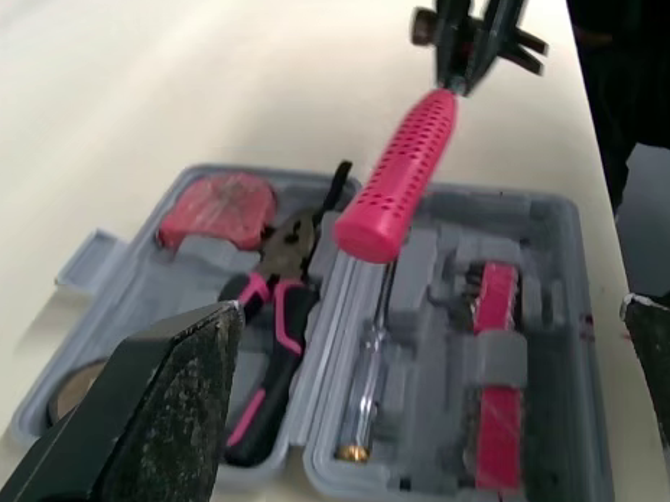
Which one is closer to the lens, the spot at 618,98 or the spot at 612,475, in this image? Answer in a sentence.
The spot at 612,475 is nearer.

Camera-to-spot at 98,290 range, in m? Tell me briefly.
Around 0.288 metres.

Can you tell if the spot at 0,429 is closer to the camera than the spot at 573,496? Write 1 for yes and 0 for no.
0

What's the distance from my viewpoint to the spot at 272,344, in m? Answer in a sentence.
It's roughly 0.266 metres from the lens.

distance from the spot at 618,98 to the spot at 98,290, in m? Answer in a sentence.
They're about 0.817 metres apart.

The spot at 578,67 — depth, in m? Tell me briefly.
Roughly 0.479 metres.

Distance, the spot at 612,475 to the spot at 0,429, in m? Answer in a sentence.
It comes to 0.257 metres.

